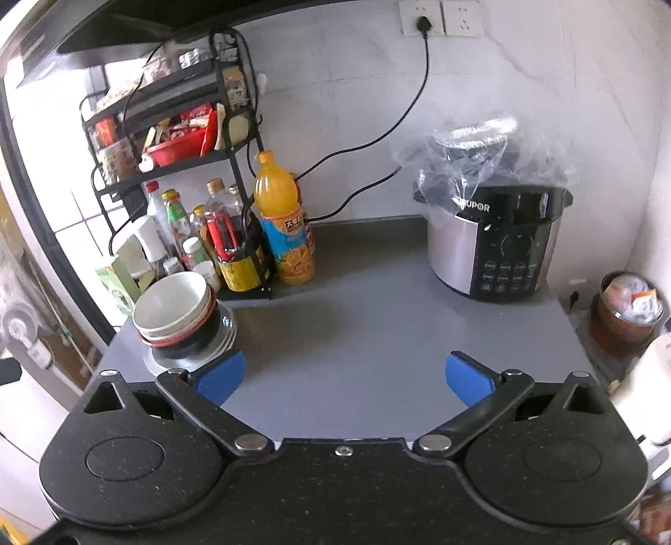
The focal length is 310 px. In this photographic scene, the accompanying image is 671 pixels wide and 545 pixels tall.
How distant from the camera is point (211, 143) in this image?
0.482 m

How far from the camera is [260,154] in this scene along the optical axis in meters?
0.519

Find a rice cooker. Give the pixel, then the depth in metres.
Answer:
(495, 247), 0.446 metres

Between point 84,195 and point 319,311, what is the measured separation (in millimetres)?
917

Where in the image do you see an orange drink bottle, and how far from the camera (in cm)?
(283, 226), 58.2 cm

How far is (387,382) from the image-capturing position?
1.510 ft

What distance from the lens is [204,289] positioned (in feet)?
1.615

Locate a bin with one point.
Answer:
(625, 315)

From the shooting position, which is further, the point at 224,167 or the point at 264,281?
the point at 224,167

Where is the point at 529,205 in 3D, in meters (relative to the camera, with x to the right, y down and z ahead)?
(0.274, -0.105, 0.395)

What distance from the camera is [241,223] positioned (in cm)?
54.8

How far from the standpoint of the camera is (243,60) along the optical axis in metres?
0.519

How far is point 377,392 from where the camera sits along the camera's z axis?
448 millimetres

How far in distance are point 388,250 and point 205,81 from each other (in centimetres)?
58.8

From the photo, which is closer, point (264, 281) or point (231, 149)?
point (231, 149)

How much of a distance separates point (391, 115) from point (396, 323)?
432 millimetres

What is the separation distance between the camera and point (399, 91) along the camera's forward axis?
0.566 m

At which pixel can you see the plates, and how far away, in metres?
(228, 329), 0.527 metres

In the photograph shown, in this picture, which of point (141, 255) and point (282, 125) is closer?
point (282, 125)

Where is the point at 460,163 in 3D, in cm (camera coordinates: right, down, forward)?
(17.7, -17.3, 43.0)

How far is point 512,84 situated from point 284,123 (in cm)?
52.3
